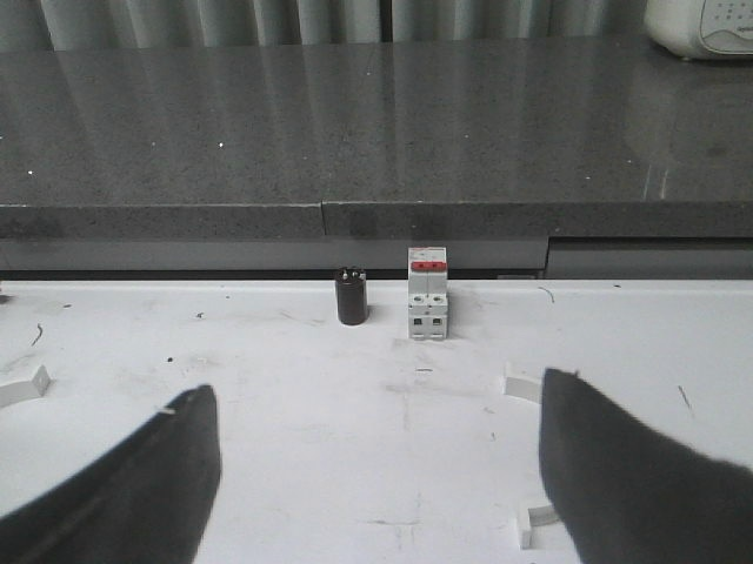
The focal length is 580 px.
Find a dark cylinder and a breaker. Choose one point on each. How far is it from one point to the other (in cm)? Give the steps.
Dark cylinder: at (348, 279), depth ≈ 54.2 cm
Breaker: at (427, 261), depth ≈ 52.3 cm
Difference across the image ≈ 7.4 cm
Depth difference = 54.2 - 52.3 = 1.9 cm
Distance = √(difference across the image² + depth difference²) = √(7.4² + 1.9²) = 7.6 cm
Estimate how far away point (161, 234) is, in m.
0.603
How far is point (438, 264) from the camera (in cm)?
51.4
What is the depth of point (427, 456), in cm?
43.5
